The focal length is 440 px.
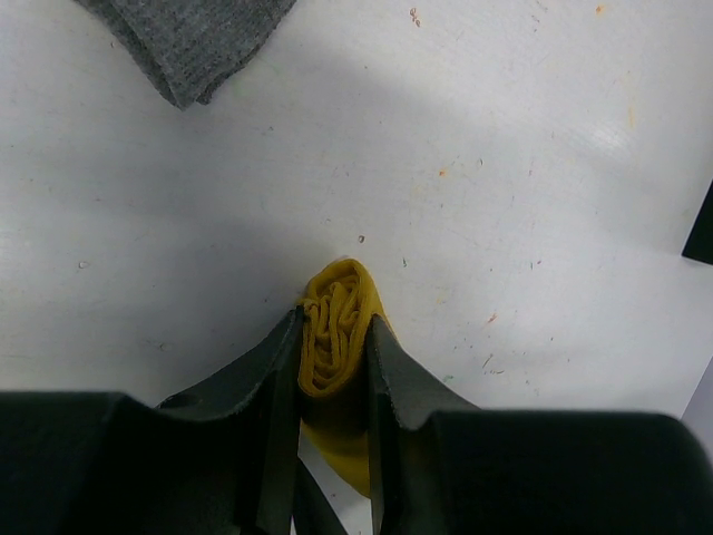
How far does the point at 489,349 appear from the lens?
23.8cm

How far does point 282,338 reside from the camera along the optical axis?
0.377ft

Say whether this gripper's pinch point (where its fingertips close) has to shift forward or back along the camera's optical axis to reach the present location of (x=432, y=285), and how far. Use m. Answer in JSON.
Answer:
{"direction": "forward", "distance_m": 0.043}

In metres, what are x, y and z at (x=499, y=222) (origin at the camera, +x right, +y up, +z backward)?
(0.068, 0.022, -0.204)

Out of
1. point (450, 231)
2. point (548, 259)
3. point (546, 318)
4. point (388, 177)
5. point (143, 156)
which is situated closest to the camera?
point (143, 156)

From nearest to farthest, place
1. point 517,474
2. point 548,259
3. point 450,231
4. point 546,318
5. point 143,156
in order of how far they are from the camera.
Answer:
point 517,474, point 143,156, point 450,231, point 548,259, point 546,318

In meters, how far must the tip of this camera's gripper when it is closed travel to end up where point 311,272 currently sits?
0.020

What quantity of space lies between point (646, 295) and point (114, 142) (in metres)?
0.379

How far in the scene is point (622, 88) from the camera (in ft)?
0.732

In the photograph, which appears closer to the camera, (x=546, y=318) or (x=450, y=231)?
(x=450, y=231)

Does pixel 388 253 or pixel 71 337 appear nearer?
pixel 71 337

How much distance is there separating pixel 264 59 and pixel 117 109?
0.134 ft

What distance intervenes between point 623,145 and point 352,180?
0.599 feet

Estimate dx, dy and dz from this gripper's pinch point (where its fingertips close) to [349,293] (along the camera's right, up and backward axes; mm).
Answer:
(4, 10, -3)

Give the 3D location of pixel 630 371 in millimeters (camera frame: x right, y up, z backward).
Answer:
(245, -90, -385)

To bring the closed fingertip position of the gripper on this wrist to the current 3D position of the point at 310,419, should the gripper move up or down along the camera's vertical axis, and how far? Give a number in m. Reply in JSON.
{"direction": "down", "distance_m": 0.029}

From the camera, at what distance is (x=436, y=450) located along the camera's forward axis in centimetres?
3.9

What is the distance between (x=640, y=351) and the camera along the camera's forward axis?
1.250ft

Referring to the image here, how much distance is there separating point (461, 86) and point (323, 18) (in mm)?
62

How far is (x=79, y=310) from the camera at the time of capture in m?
0.115

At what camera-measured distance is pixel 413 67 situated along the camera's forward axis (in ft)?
0.485

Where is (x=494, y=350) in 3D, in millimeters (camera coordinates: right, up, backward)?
(77, -44, -241)

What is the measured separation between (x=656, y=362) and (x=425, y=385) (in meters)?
0.443

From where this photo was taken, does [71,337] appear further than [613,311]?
No

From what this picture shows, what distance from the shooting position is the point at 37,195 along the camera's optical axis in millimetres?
102

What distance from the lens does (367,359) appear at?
126 millimetres

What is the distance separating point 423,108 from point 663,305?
0.337 meters
